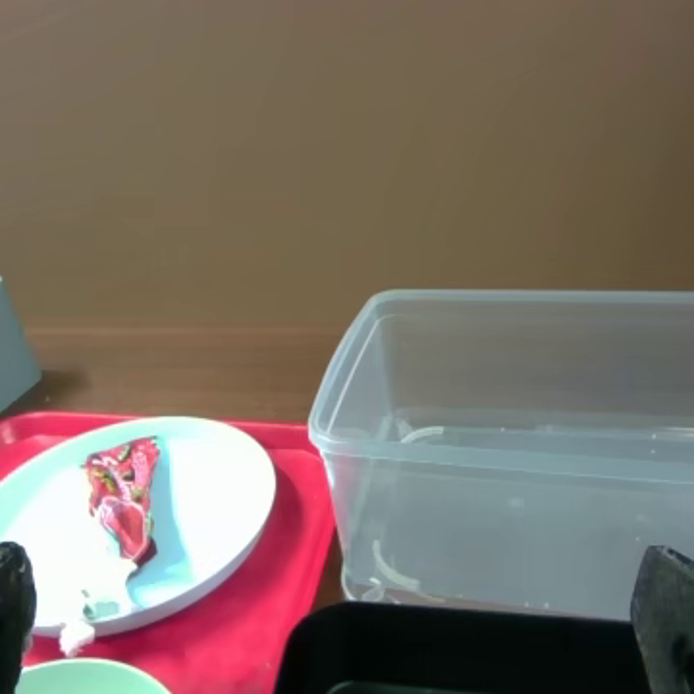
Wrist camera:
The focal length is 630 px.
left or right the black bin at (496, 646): Right
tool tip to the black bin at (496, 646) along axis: 0.112 m
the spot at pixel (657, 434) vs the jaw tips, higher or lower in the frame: Higher
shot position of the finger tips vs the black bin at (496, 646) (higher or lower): Higher
